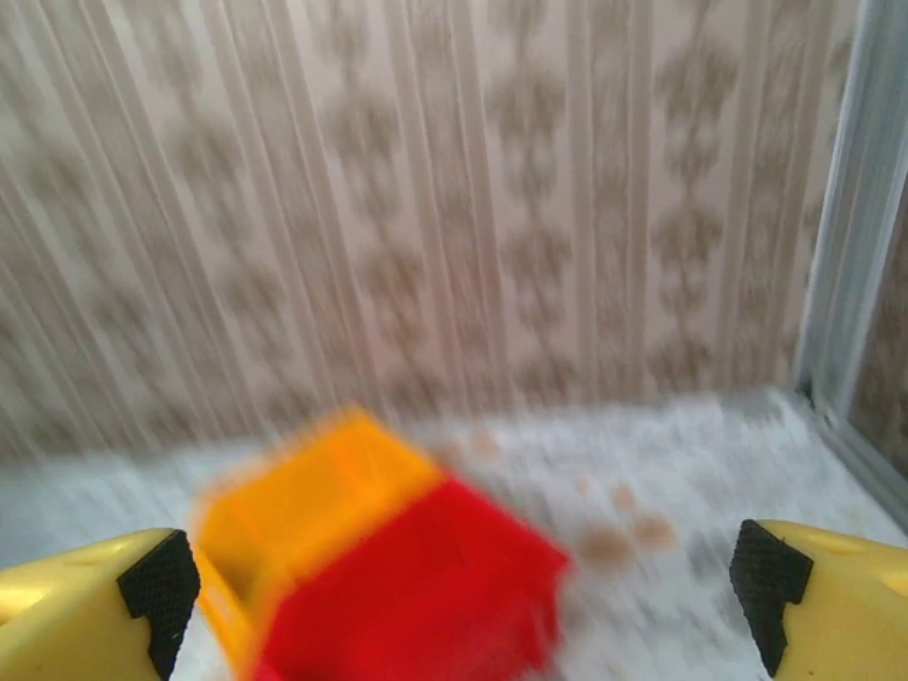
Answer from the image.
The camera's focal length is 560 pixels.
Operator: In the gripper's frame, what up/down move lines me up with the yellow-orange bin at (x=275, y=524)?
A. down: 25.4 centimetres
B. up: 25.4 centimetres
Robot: A. down: 25.4 centimetres
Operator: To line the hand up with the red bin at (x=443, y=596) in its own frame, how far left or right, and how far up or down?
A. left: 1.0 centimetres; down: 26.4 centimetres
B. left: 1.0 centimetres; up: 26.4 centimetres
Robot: A. left: 1.0 centimetres; down: 26.4 centimetres
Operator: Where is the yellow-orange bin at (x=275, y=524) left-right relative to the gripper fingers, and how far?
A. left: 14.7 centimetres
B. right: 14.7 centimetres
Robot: A. left: 14.7 centimetres
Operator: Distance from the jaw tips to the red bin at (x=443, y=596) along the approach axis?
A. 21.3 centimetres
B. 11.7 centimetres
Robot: A. 21.3 centimetres
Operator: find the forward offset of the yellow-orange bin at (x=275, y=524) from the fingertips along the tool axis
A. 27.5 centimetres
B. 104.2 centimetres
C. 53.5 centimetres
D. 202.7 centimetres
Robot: A. 27.5 centimetres
